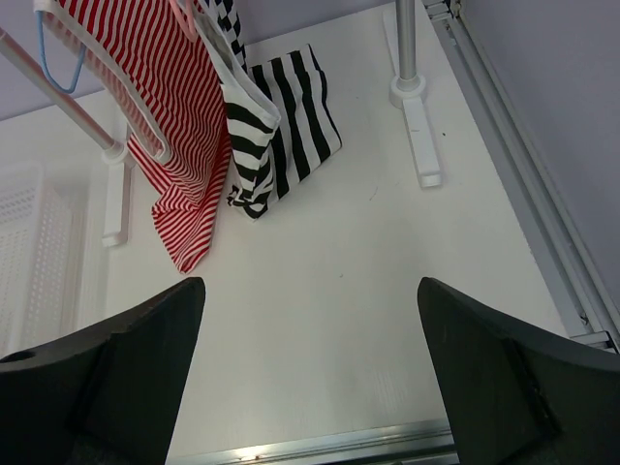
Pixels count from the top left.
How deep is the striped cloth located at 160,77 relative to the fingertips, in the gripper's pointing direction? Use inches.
13.5 inches

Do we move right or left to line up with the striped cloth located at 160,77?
left

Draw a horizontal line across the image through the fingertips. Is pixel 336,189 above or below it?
above

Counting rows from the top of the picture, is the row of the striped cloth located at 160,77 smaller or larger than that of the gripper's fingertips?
smaller

